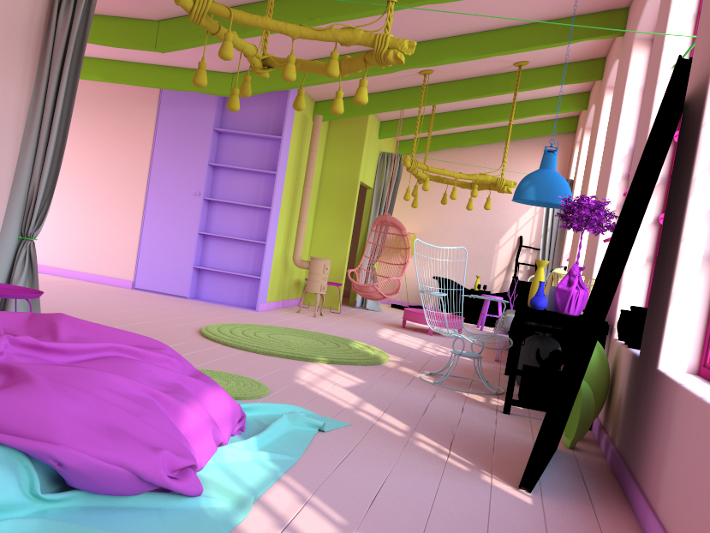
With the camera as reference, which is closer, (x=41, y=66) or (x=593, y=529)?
(x=593, y=529)

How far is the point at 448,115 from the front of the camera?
12.9m

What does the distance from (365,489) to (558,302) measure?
2.99m

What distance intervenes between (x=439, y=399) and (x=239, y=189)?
18.0 feet

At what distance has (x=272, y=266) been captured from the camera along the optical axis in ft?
34.4

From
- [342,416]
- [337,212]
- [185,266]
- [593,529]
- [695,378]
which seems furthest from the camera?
[337,212]

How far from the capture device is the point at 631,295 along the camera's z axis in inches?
222

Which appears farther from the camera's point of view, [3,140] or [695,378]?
[3,140]

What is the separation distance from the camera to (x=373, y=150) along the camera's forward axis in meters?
12.9

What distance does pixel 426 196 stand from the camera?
15151 mm

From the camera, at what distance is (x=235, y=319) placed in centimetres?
897

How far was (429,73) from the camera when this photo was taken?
10.2 meters

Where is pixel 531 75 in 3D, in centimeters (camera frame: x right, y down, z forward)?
(244, -264, 1064)

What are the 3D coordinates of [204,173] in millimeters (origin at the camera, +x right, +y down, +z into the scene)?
(-2037, -1254, 10264)

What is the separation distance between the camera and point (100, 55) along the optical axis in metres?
9.51

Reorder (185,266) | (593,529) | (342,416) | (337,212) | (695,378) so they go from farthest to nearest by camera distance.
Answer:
(337,212), (185,266), (342,416), (695,378), (593,529)

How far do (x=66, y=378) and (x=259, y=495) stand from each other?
3.01 feet

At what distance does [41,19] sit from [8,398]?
13.1ft

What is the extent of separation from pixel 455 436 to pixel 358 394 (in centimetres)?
105

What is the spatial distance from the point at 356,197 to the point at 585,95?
161 inches

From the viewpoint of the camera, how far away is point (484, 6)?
7.95 m

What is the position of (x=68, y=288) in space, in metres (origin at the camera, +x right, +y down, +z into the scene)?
(-3.58, 0.27, 9.42)
